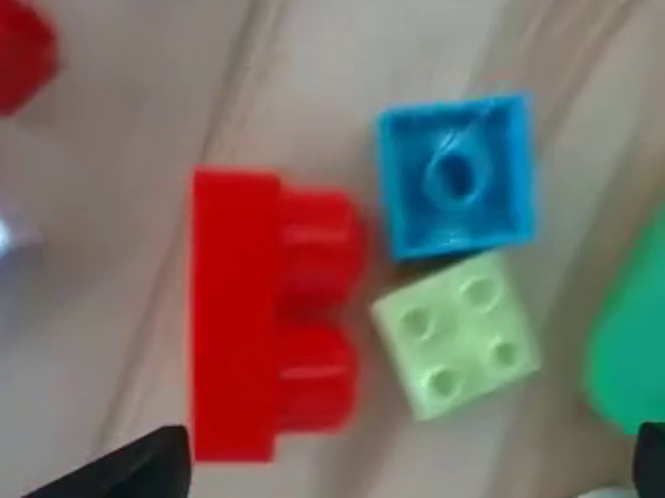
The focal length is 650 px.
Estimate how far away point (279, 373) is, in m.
0.140
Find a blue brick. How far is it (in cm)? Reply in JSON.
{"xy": [454, 174], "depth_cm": 14.3}
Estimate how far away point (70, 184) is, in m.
0.157
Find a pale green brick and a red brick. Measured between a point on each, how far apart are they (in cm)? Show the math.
Pale green brick: at (456, 337), depth ≈ 15.0 cm
Red brick: at (265, 343), depth ≈ 13.6 cm
Offset across the image ≈ 4.2 cm
Depth offset = 15.0 - 13.6 = 1.4 cm
Total distance = √(offset across the image² + depth offset²) = √(4.2² + 1.4²) = 4.4 cm
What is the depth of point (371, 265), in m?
0.164
